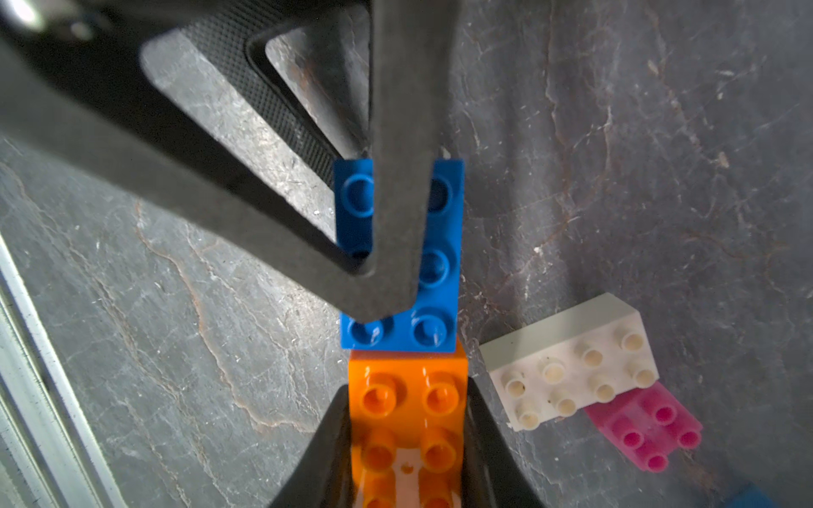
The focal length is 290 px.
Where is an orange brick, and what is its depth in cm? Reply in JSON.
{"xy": [407, 388], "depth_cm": 7.8}
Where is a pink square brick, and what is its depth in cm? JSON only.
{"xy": [645, 422], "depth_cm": 12.5}
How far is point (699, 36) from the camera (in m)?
0.109
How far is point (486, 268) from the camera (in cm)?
13.2
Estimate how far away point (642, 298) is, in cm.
13.2
